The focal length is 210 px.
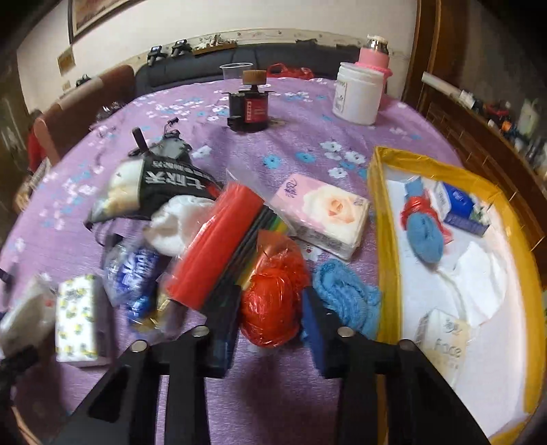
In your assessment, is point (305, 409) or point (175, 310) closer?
point (305, 409)

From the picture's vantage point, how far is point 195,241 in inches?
4.63

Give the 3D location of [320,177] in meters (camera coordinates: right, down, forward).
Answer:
(0.055, -0.064, 0.220)

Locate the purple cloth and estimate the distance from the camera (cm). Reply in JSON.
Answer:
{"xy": [291, 137], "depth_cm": 27.0}

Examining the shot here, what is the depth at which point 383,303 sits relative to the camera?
118 mm

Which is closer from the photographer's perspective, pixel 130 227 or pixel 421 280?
pixel 421 280

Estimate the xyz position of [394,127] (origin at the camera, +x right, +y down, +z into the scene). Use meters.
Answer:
(0.243, -0.213, 0.319)

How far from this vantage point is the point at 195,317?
13.4cm

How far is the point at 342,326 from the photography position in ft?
0.267

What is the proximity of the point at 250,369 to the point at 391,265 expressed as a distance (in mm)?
113

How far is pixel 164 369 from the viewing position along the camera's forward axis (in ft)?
0.204

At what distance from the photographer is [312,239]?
162 mm

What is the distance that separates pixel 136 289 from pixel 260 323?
0.085m

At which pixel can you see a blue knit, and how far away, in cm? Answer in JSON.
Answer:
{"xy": [348, 301], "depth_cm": 10.3}

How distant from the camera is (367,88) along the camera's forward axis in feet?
0.847

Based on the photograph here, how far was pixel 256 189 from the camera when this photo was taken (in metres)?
0.204

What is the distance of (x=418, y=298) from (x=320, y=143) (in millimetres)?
225

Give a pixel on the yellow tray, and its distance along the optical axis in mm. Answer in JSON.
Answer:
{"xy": [389, 240], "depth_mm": 131}

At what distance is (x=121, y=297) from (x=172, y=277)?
0.154ft

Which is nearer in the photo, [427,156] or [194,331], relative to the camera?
[194,331]
